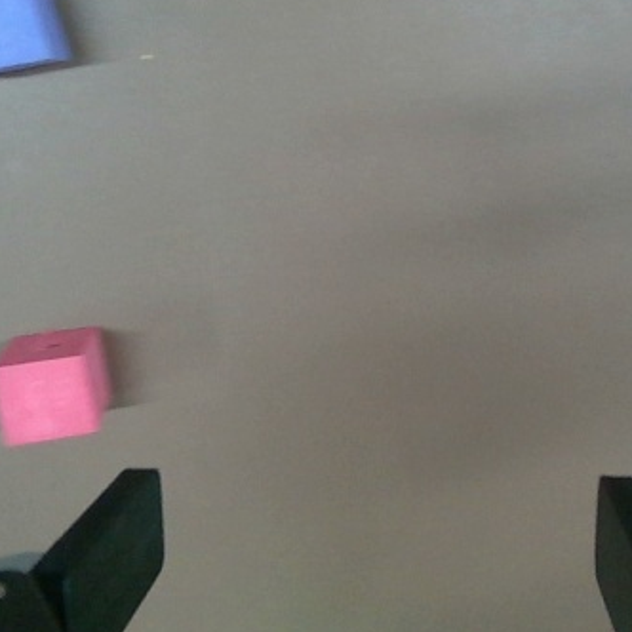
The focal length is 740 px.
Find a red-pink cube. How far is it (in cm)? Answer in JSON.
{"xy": [50, 391], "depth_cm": 50.7}
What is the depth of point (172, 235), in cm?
56.1
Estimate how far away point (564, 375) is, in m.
0.676
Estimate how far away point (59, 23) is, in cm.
51.1
